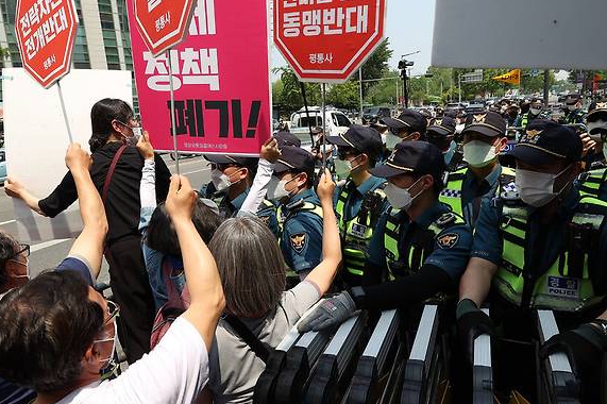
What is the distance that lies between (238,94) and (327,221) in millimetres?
820

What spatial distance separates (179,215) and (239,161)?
1949 mm

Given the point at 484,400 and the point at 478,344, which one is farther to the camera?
the point at 478,344

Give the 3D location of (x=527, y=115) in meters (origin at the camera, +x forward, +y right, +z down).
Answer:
(12.44, 6.19, -2.40)

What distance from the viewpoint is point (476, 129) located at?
3.92 m

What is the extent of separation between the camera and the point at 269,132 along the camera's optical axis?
2.33 metres

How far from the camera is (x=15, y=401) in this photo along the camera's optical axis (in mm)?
1491

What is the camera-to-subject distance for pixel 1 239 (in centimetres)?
170

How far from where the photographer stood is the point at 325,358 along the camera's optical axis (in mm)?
1113

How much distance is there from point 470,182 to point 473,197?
0.70 feet

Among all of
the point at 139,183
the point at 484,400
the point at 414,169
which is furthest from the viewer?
the point at 139,183

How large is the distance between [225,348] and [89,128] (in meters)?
2.31

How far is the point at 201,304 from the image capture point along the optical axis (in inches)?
49.6

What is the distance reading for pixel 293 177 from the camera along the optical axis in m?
3.06

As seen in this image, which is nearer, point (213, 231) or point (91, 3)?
point (213, 231)

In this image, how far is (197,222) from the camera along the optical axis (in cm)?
204

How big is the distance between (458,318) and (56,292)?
1.21 metres

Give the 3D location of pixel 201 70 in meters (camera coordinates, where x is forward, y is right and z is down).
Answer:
(2.39, -0.55, -0.71)

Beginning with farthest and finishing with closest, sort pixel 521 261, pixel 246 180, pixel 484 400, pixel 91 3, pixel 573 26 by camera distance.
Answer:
pixel 91 3, pixel 246 180, pixel 521 261, pixel 573 26, pixel 484 400

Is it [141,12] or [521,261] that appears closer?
[521,261]

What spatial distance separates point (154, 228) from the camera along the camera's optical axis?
1.97m

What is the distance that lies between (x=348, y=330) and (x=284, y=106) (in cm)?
4177

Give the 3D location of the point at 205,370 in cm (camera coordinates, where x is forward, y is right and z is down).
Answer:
(123, -27, 46)
